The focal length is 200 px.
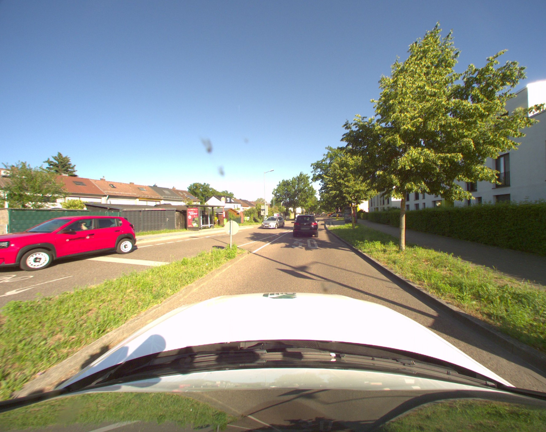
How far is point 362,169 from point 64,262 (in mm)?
10430

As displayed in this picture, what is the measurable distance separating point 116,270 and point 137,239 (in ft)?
11.4

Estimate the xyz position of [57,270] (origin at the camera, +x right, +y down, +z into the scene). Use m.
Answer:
(-6.10, 1.53, 5.67)

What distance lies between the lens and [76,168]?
46664 millimetres

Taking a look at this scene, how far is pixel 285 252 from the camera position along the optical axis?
28.4 feet

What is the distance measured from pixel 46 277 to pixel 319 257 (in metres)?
7.71

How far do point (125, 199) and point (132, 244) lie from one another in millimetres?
34267

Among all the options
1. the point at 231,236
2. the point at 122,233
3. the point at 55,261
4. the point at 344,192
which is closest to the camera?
the point at 55,261

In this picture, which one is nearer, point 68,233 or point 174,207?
point 68,233

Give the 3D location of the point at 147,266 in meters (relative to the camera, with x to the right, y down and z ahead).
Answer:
(-3.72, 1.48, 5.87)

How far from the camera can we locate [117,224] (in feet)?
27.5

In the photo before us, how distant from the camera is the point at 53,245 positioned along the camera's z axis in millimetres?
6310

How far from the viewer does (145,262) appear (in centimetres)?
670

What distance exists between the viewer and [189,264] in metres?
5.65

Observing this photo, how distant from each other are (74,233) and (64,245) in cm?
49

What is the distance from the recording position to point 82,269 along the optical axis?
575 cm

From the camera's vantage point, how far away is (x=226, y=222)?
27.5 m

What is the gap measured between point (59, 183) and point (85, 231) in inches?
772

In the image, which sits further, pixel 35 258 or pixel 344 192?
pixel 344 192

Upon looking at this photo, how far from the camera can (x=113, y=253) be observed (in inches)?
323

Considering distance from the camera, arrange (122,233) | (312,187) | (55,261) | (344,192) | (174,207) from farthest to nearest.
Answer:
(312,187), (174,207), (344,192), (122,233), (55,261)

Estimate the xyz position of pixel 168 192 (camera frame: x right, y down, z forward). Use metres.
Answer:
(-24.10, -5.00, 45.57)

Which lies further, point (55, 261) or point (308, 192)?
point (308, 192)
